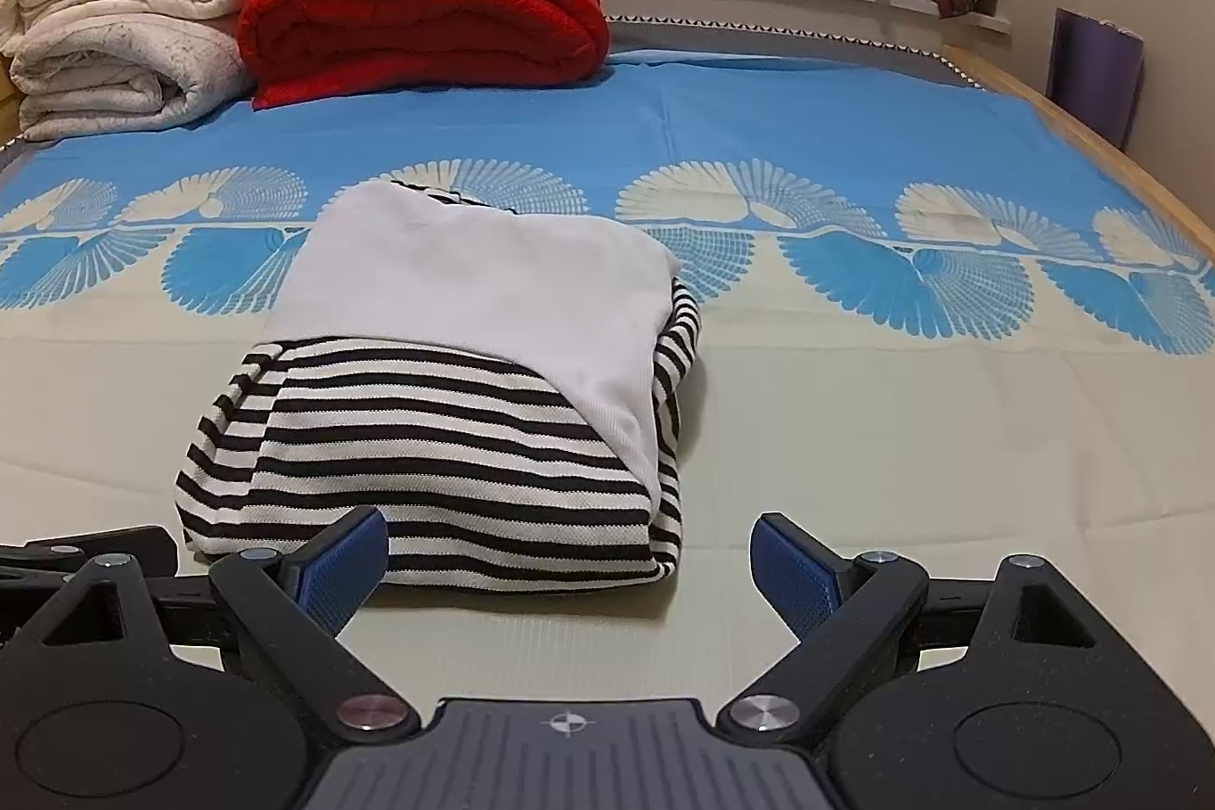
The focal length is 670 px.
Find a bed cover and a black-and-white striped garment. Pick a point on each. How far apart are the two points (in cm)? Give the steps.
Bed cover: at (959, 354), depth: about 46.2 cm
Black-and-white striped garment: at (494, 486), depth: about 29.1 cm
Difference in the image plane: about 34.8 cm
Depth difference = 46.2 - 29.1 = 17.1 cm
Straight-line distance = sqrt(difference in the image plane^2 + depth difference^2) = sqrt(34.8^2 + 17.1^2) = 38.8 cm
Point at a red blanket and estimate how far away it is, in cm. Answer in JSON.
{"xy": [460, 8], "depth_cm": 87.9}
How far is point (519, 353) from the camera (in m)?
0.34
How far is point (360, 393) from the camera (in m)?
0.32
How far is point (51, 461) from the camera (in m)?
0.39
